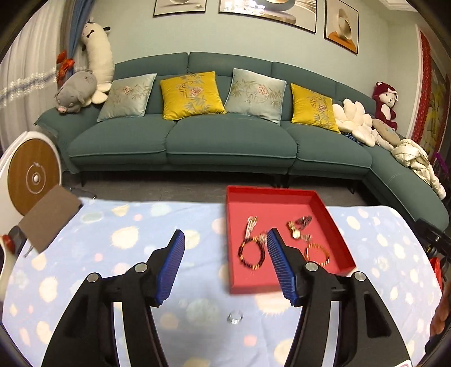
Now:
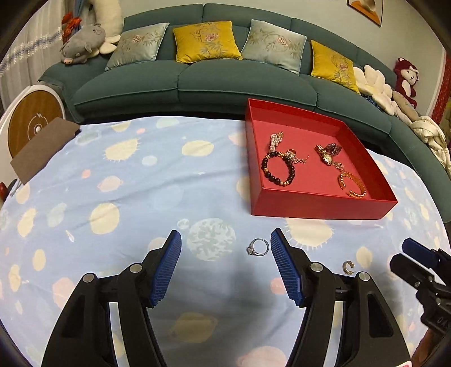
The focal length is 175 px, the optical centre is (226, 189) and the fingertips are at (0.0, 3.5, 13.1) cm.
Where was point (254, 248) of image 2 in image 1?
[232, 318]
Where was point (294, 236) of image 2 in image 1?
[261, 307]
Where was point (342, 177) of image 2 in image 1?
[307, 251]
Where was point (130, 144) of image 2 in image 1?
[132, 233]
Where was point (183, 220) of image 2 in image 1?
[182, 300]
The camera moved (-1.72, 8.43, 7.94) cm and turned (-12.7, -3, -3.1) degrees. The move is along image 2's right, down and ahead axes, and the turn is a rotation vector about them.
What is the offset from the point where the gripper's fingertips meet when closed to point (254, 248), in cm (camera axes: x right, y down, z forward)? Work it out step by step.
Match in image 1: (232, 318)
Lens distortion: too large to triangulate
Depth: about 17.5 cm
Right of the camera: about 2.9 cm
Down from the camera: about 6.1 cm
Offset = (right, down, depth) - fingertips = (2.9, 6.1, 17.5) - (0.0, 3.5, 13.1) = (2.9, 2.6, 4.4) cm
If I closed now, would that point be between the fingertips? no
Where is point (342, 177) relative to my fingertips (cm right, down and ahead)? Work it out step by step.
Match in image 1: (307, 251)
Lens distortion: too large to triangulate
Depth: about 25.1 cm
Right of the camera: about 19.7 cm
Down from the camera: about -2.1 cm
Offset = (right, down, depth) - fingertips = (19.7, -2.1, 25.1) - (0.0, 3.5, 13.1) = (19.7, -5.6, 12.0) cm
If I closed now, would that point be between the fingertips? no
